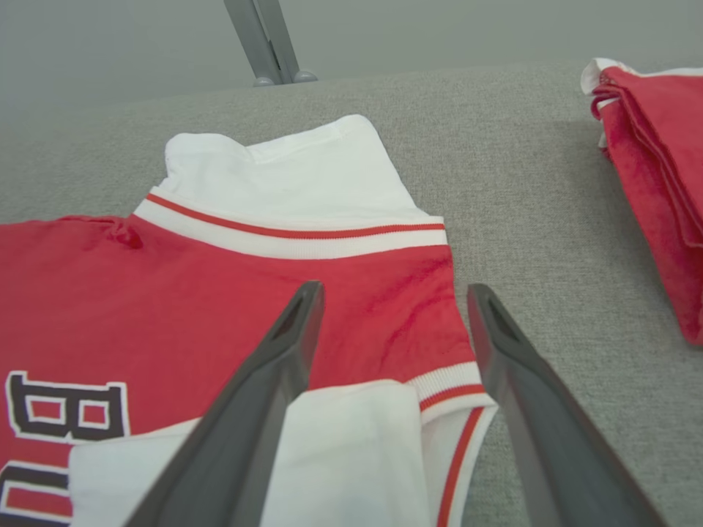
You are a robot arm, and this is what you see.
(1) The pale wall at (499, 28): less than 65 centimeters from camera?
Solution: Yes
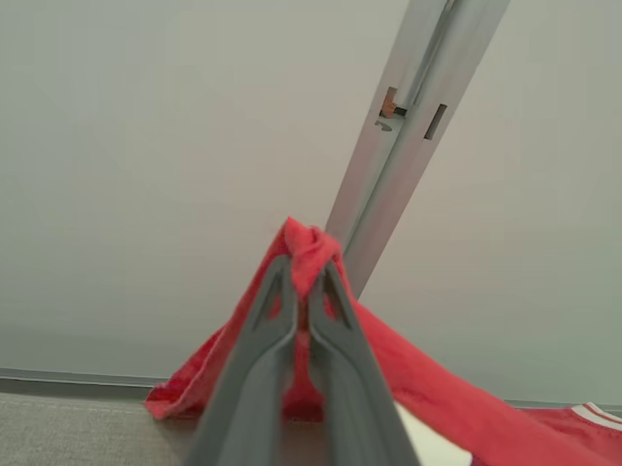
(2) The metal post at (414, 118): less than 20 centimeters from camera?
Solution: No
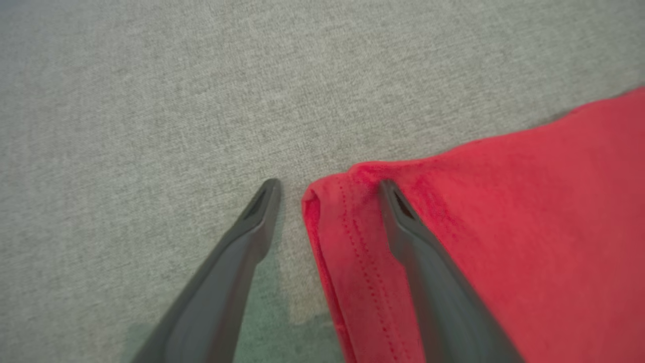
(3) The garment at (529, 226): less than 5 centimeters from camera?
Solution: No
